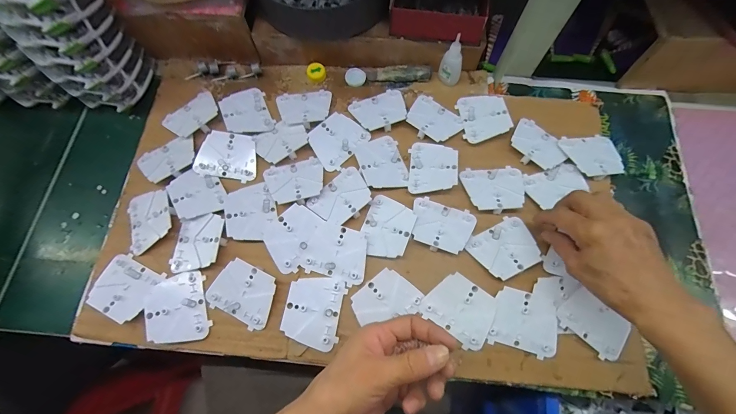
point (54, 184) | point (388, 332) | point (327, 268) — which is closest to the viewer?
point (388, 332)

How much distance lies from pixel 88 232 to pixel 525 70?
65.3 cm

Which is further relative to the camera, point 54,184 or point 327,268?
point 54,184

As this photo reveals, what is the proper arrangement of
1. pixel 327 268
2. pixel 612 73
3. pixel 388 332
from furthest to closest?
pixel 612 73 > pixel 327 268 > pixel 388 332

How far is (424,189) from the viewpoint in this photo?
16.51 inches

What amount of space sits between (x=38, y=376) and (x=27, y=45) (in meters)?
0.527

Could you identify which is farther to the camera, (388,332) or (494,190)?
(494,190)

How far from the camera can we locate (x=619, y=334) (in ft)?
1.174

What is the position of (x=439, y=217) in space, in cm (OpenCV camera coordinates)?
(9.3, 1.3, 40.9)

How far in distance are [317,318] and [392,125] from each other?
28.3cm

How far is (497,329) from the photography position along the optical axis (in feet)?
1.193

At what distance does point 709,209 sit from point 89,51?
0.860 m

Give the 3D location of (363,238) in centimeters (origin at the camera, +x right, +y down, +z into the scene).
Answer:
(-0.5, 4.0, 39.8)

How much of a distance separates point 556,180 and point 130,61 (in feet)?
2.103

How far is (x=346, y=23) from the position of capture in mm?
447

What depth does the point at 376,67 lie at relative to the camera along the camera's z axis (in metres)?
0.501

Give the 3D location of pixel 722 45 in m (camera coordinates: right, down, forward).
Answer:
(0.469, -0.213, 0.411)

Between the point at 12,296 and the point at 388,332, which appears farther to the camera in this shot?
the point at 12,296

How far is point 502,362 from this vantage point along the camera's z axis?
359mm

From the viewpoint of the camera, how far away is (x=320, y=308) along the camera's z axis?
0.375 meters

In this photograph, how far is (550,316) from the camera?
361 millimetres

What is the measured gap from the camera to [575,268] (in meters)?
0.314

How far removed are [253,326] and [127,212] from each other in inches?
9.41
